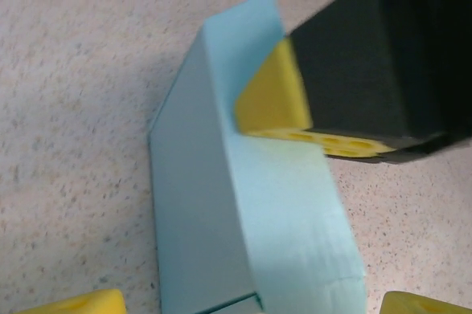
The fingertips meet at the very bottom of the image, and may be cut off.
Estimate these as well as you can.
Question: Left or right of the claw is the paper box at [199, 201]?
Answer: Left

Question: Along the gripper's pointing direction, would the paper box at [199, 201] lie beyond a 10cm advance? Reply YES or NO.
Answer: NO

